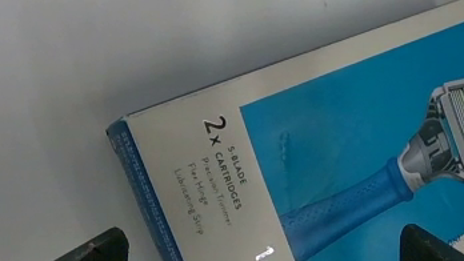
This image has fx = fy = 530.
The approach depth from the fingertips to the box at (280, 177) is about 0.043 m.
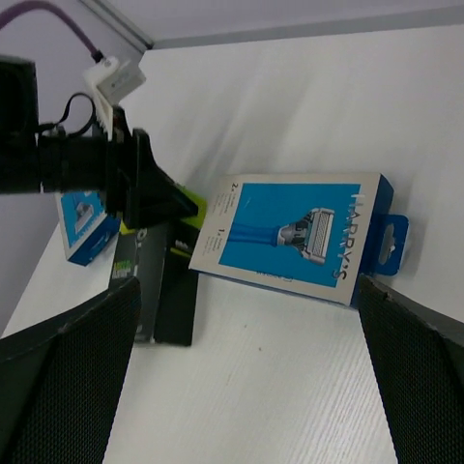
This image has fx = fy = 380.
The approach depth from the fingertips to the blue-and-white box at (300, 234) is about 0.135 m.
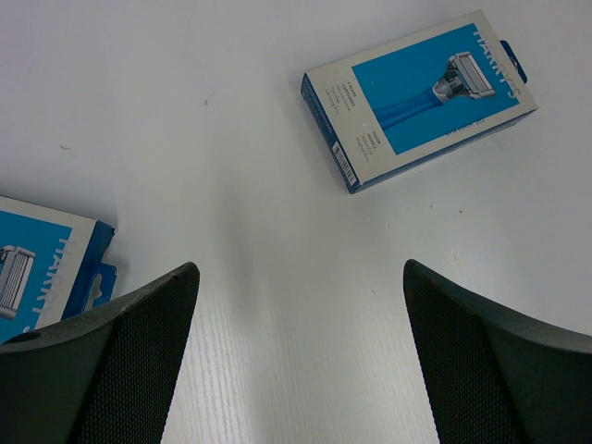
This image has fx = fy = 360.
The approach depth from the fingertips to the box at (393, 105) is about 0.200 m.
